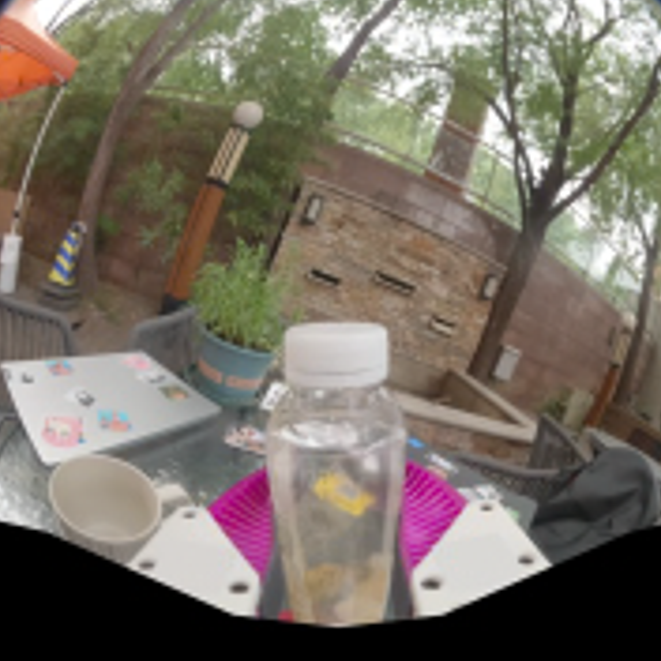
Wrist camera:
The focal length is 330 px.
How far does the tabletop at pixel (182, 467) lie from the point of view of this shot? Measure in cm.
approximately 35.9 cm
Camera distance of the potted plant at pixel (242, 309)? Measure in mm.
approximately 543 mm
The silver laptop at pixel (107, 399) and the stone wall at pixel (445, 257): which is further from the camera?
the stone wall
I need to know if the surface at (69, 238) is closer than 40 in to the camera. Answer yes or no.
no
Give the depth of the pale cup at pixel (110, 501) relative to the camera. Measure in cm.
approximately 21.0 cm
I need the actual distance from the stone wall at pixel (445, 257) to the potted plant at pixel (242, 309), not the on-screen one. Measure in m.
approximately 3.231 m
